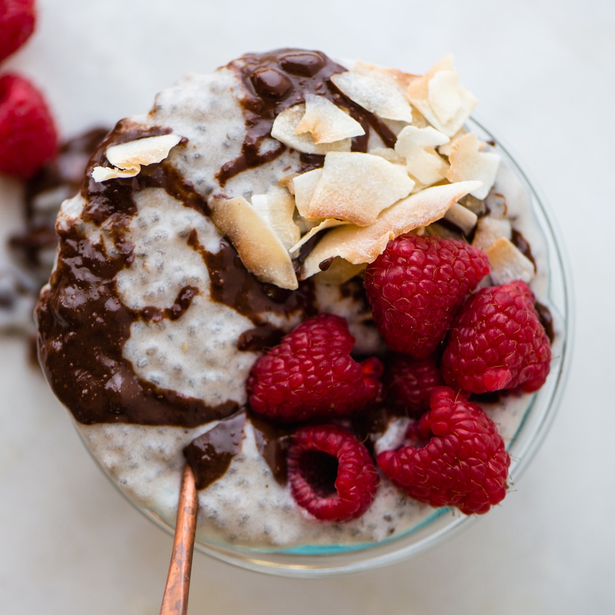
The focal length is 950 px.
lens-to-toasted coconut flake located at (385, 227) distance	6 inches
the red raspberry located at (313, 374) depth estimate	6 inches
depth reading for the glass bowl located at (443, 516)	7 inches
